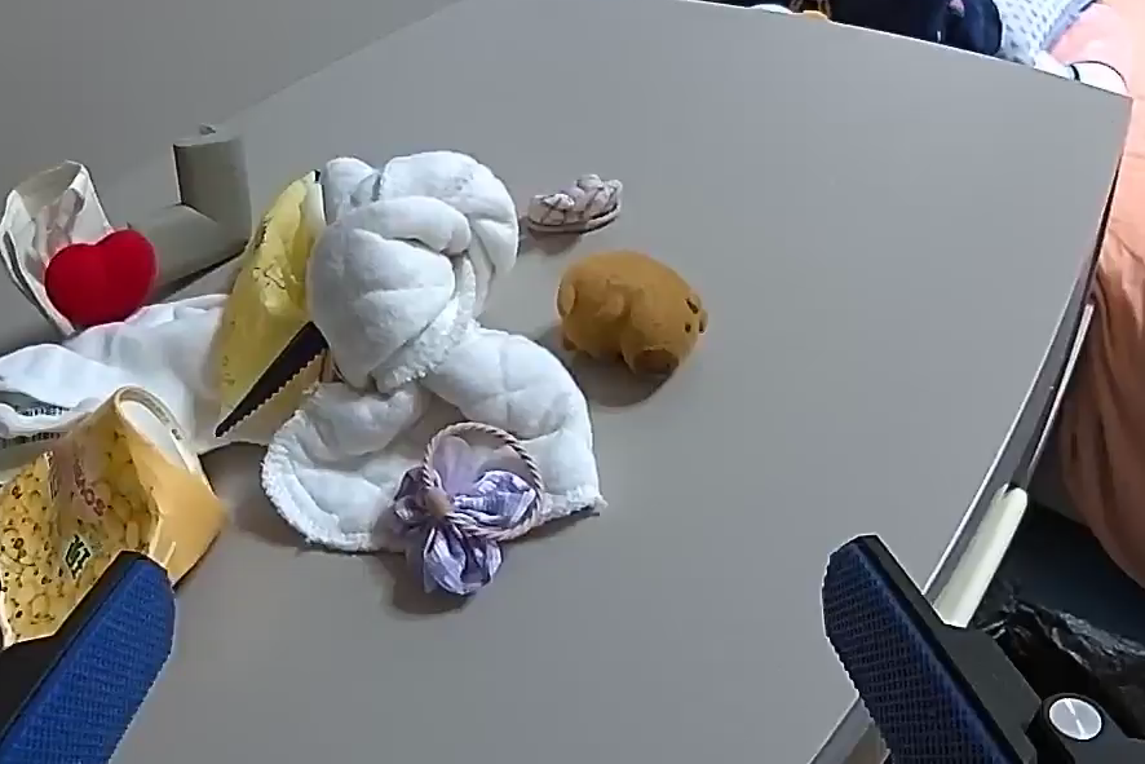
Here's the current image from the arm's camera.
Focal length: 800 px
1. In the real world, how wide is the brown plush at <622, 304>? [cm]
Around 4.6 cm
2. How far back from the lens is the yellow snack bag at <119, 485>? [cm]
Around 20.1 cm
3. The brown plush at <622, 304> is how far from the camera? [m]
Around 0.239 m
